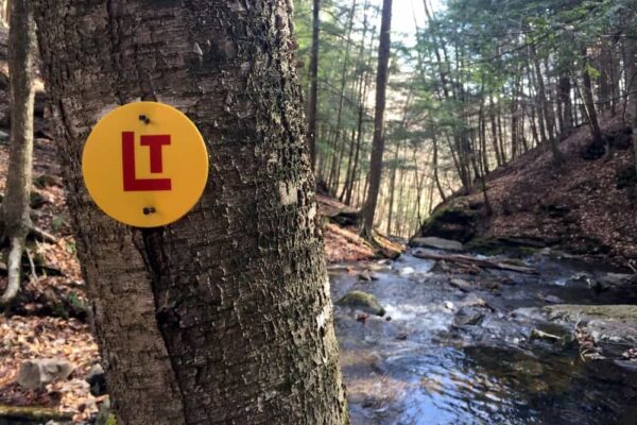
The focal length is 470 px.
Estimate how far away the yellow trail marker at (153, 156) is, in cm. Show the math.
Opposite edges: (81, 164), (209, 164)
True size across the view ≈ 22.3 cm
Size in pixels = 209 − 81 = 128 px
Depth = focal length × true size / size in pixels = 470 × 22.3 / 128 = 81.9 cm
